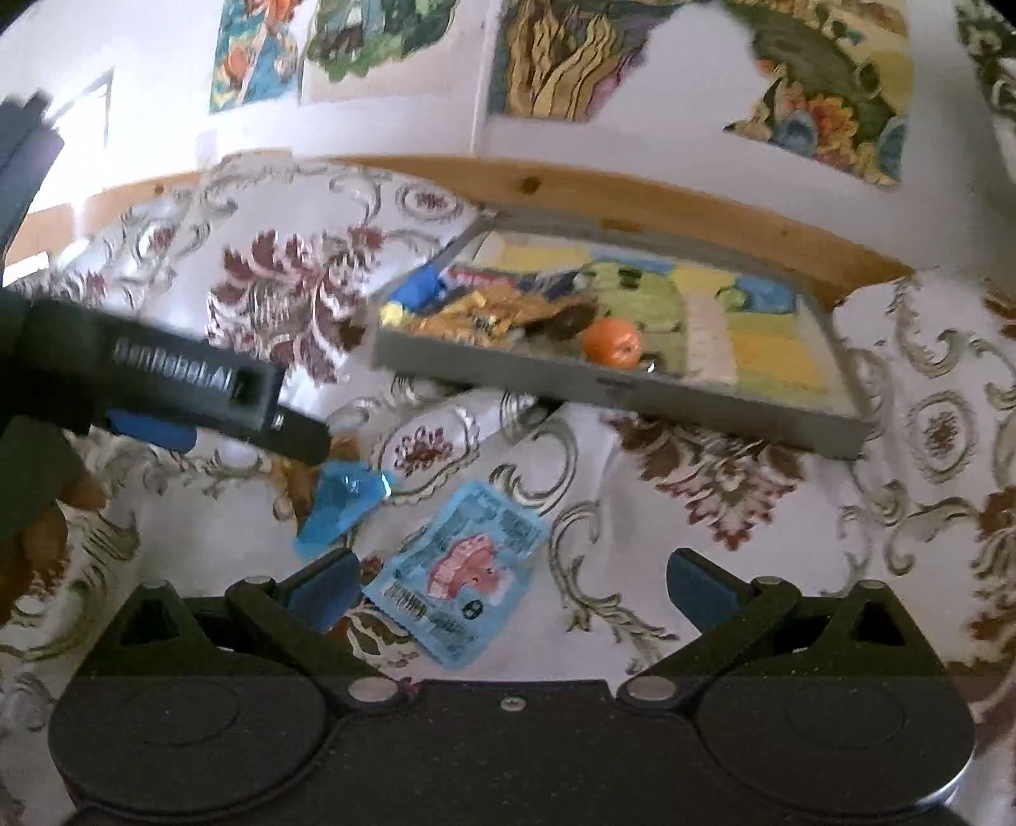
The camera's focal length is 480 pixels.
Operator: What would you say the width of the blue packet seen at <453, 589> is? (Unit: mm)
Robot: 63 millimeters
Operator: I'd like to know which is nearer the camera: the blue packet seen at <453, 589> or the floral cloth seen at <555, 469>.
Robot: the blue packet
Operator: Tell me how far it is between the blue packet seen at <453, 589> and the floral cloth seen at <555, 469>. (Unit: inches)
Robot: 3.6 inches
